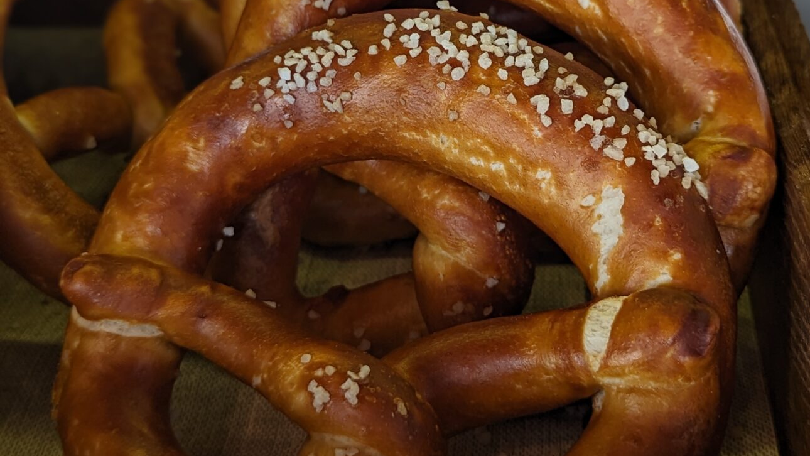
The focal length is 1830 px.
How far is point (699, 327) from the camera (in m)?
0.40
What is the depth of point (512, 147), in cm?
42.4
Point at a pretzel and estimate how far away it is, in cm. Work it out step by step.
Position in the image: (427, 379)
Edge pixels: (70, 336), (731, 336)
Size in pixels = 731 - 70 = 661 px
True size: about 15.0 cm
Depth = focal length * true size / size in pixels = 1830 * 15.0 / 661 = 41.5 cm
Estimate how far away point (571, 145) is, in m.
0.42
